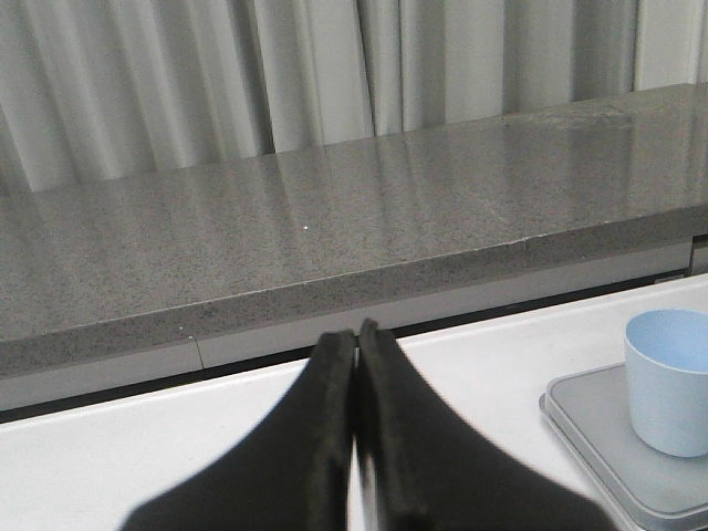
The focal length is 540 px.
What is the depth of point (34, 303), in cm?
61.2
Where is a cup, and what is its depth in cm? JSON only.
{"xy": [665, 340], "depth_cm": 40.6}
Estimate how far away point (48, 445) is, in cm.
53.3
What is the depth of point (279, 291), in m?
0.573
